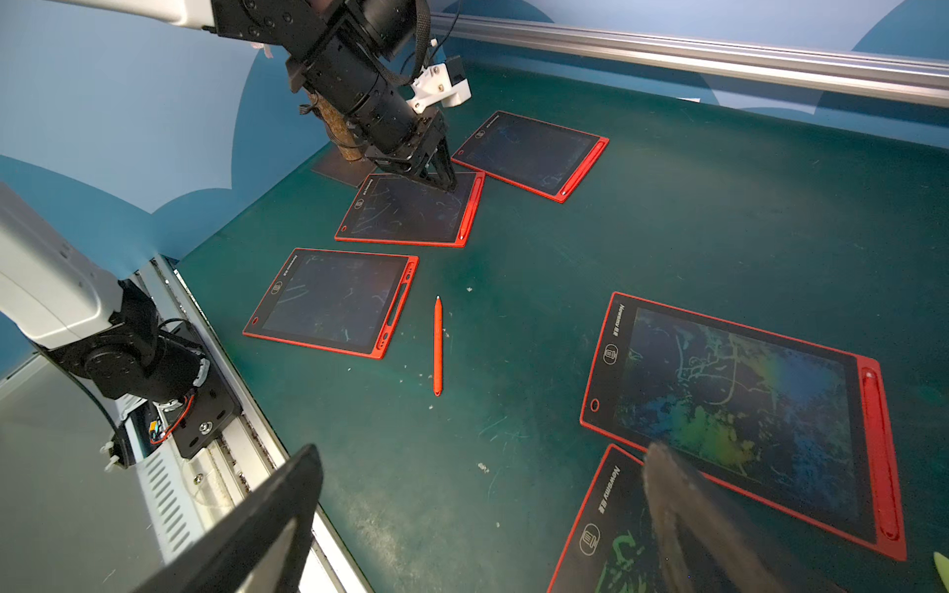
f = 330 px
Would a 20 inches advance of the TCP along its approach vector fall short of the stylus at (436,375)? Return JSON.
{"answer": false}
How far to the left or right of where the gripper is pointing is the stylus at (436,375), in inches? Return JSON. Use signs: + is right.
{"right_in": -1.8}
